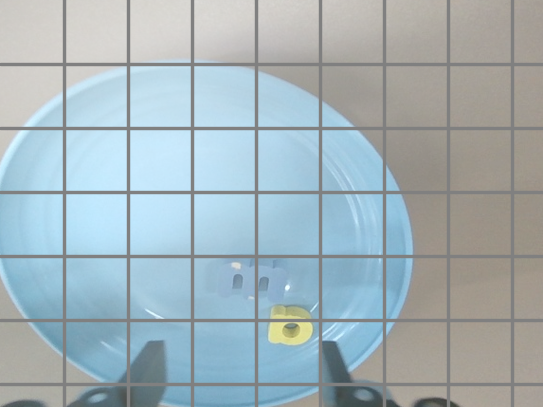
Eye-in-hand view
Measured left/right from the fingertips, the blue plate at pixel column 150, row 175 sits 4.4 centimetres left.
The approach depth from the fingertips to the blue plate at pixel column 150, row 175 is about 1.7 centimetres.
